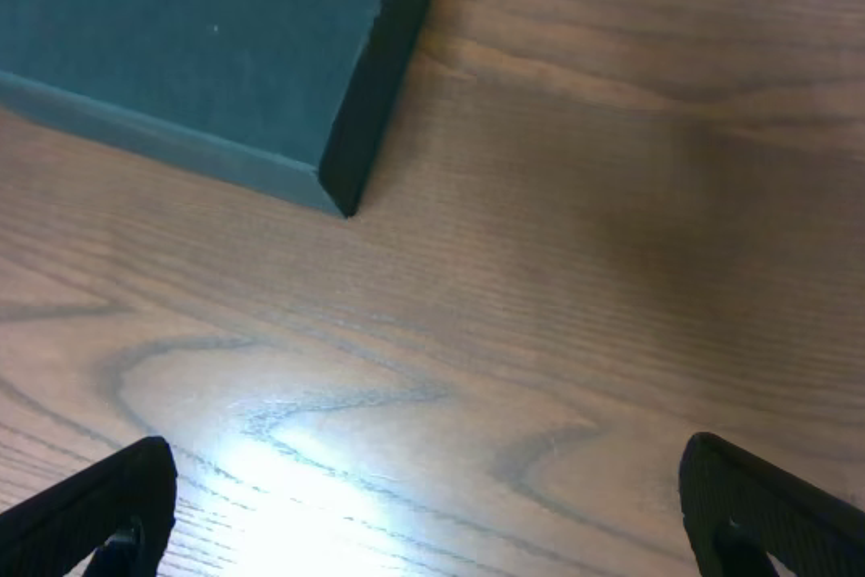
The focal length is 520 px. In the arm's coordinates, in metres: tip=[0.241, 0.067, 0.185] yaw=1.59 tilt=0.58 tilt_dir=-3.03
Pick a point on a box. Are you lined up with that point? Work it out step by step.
Box: pixel (184, 65)
Where the gripper would land: (442, 402)
Offset right in the picture ~ -0.111 m
Offset up in the picture ~ 0.148 m
Picture right, in the arm's axes = (cos(yaw), sin(yaw)) = (cos(1.59), sin(1.59)) = (-0.019, 1.000)
Picture up, in the arm's axes = (-sin(yaw), cos(yaw)) = (-1.000, -0.019)
Move = offset right * picture right + offset up * picture up = -0.111 * (-0.019, 1.000) + 0.148 * (-1.000, -0.019) = (-0.146, -0.114) m
Target = tip + move = (0.241, 0.067) + (-0.146, -0.114) = (0.095, -0.047) m
Length of the move = sqrt((-0.146)**2 + (-0.114)**2) = 0.185 m
Lined up (within 0.02 m)? 0.185 >= 0.02, so no
